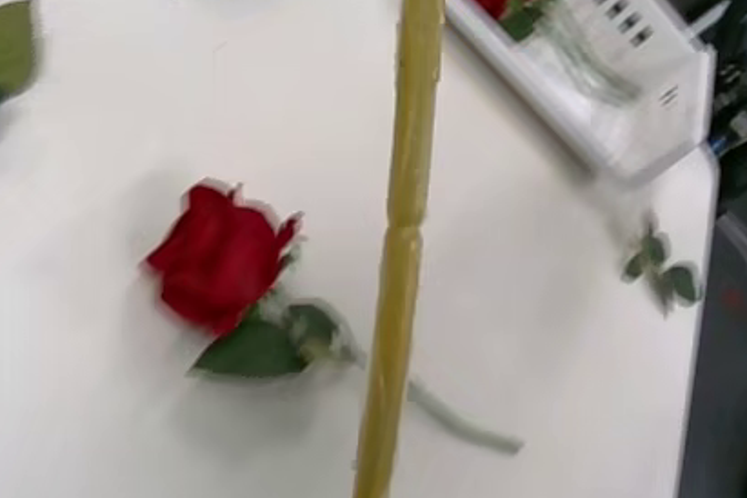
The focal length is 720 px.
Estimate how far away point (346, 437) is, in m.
0.459
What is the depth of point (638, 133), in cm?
87.5
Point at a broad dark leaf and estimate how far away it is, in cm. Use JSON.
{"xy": [255, 348], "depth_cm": 40.2}
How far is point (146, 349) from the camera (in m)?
0.401
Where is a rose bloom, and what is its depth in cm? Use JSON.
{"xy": [215, 258], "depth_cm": 38.1}
